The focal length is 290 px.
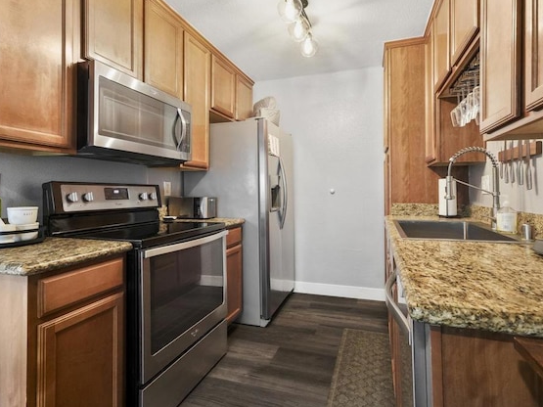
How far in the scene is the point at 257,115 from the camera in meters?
2.94

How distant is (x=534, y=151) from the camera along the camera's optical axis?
1270 mm

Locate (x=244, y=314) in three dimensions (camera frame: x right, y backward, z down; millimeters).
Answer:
(-229, -2466, 944)

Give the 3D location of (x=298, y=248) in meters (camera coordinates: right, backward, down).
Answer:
(0.31, -3.23, 0.50)

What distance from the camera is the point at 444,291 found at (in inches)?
22.8

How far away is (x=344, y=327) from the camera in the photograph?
2.37 m

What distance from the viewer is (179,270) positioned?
1.58 meters

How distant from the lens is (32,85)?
1.30 metres

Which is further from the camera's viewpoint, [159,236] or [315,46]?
[315,46]

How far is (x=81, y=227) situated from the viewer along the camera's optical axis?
5.33 ft

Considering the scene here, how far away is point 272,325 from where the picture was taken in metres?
2.44

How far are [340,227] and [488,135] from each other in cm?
212

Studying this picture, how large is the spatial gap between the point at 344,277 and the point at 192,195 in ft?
5.85

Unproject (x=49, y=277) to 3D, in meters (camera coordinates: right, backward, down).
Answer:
(-0.76, -1.02, 0.25)

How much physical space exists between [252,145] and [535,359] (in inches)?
85.7

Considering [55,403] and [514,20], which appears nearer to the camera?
[514,20]

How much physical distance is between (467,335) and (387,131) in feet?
6.78

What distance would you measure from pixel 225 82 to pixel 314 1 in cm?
112

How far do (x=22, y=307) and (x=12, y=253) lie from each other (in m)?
0.24

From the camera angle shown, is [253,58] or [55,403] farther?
[253,58]

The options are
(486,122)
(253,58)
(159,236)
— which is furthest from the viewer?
(253,58)

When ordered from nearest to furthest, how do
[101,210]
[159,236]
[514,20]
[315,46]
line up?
[514,20] → [159,236] → [101,210] → [315,46]

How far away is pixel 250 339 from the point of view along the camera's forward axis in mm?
2220
